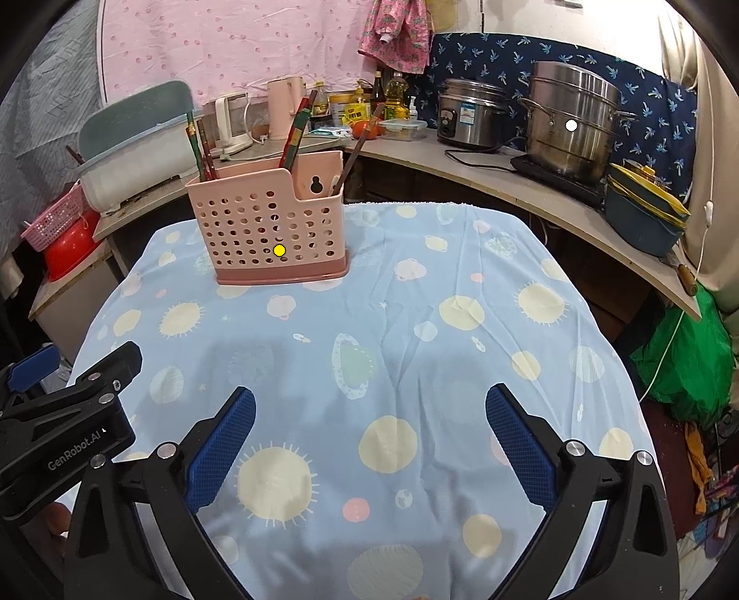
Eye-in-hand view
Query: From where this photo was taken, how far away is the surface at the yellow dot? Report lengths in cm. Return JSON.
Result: {"result_cm": 32.7}
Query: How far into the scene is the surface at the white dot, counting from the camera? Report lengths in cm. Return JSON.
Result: {"result_cm": 47.0}
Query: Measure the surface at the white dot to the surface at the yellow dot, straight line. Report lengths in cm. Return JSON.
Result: {"result_cm": 73.6}
